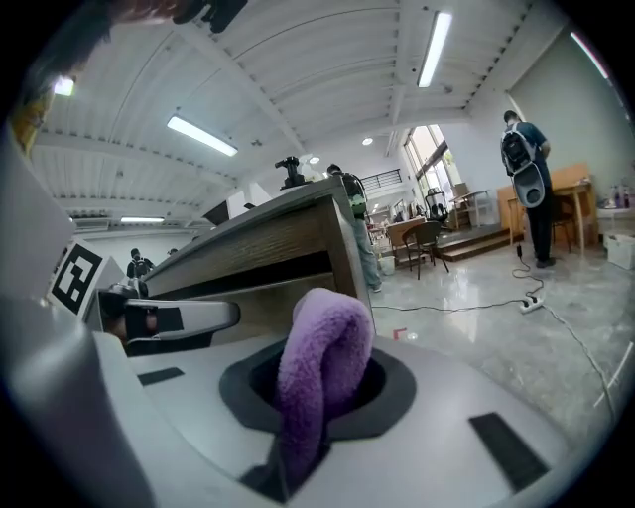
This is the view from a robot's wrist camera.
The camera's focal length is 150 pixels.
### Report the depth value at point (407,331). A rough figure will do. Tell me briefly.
Looks like 3ft.

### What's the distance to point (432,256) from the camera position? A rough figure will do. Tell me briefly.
Roughly 7ft.

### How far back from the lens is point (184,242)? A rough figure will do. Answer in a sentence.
I'd say 12ft.

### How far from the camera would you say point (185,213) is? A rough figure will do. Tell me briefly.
Estimated at 11ft.

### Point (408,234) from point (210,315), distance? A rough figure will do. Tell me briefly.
Approximately 7ft.

